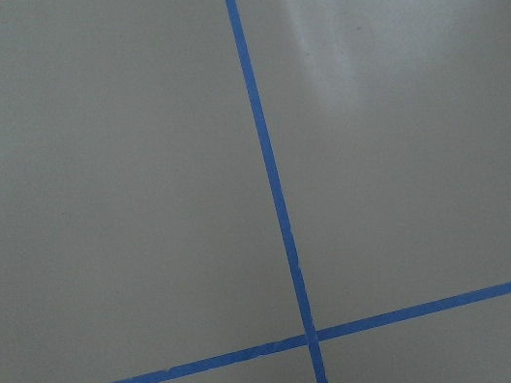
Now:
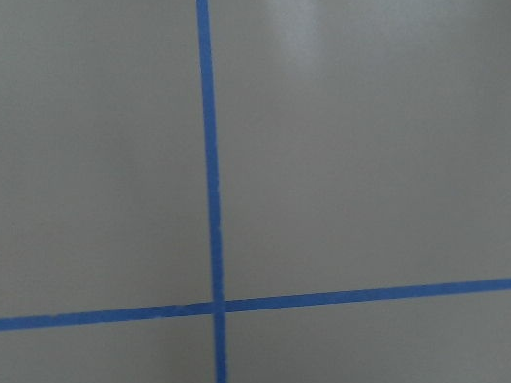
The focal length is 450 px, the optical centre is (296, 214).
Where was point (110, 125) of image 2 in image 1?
[189, 192]
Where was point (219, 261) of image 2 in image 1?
[304, 296]
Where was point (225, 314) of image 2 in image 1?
[319, 343]
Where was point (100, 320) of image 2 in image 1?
[209, 367]
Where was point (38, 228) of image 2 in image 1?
[141, 294]
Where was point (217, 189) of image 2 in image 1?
[291, 231]
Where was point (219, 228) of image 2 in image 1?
[299, 266]
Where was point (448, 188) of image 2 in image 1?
[498, 193]
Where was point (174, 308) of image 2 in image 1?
[272, 345]
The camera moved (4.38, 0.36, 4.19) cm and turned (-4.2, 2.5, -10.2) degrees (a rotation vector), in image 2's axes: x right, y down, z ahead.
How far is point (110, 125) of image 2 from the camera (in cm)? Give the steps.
Same point in image 1: (189, 192)
Lens distortion: small
Corrected for the turn = (189, 192) rotated by (4.2, -2.5, 10.2) degrees = (176, 138)
Disparity in x = 176 - 110 = 66 px
Pixels from centre = 176 - 296 = -120 px
Depth = (focal length * move right - pixels from centre * move ahead) / disparity = (450 * 4.38 - (-120) * 4.19) / 66 = (1971 - (-502.8)) / 66 = 2473.8 / 66 = 37.5 cm
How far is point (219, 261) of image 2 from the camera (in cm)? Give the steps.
Same point in image 1: (304, 296)
Lens distortion: small
Corrected for the turn = (304, 296) rotated by (4.2, -2.5, 10.2) degrees = (273, 261)
Disparity in x = 273 - 219 = 54 px
Pixels from centre = 273 - 296 = -23 px
Depth = (focal length * move right - pixels from centre * move ahead) / disparity = (450 * 4.38 - (-23) * 4.19) / 54 = (1971 - (-96.37)) / 54 = 2067.37 / 54 = 38.3 cm
